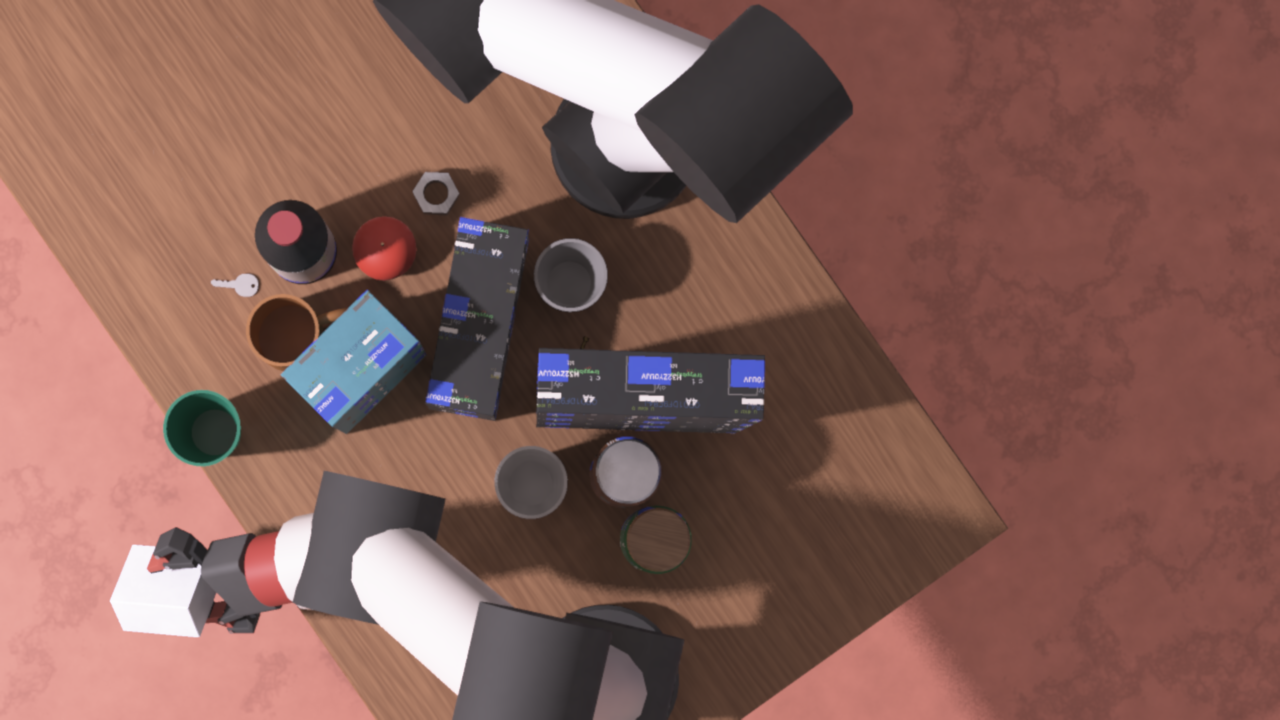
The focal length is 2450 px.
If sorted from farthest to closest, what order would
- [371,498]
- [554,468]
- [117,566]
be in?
1. [117,566]
2. [554,468]
3. [371,498]

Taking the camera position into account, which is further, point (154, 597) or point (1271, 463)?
point (1271, 463)

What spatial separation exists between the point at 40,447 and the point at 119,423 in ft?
0.342

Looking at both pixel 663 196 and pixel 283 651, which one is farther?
pixel 283 651

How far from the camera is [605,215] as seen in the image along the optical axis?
7.782 ft

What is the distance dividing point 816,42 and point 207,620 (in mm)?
1344

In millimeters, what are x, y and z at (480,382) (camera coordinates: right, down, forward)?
(-147, 21, 2263)

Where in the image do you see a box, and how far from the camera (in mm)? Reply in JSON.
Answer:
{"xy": [354, 363], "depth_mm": 2189}

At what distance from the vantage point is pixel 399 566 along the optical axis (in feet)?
6.595

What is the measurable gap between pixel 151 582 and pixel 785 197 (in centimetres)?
125.6

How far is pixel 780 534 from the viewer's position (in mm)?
2368

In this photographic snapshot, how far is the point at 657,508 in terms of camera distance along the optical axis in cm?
225.0

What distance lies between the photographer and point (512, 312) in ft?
7.444

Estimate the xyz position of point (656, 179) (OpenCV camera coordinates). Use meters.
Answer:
(0.015, -0.167, 2.268)

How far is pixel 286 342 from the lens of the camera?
2.355m

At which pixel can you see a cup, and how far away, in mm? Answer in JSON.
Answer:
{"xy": [201, 428], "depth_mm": 2346}

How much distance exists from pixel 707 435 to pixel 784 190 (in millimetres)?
883

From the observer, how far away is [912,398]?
2.383 meters

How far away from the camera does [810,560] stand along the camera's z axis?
7.767 feet
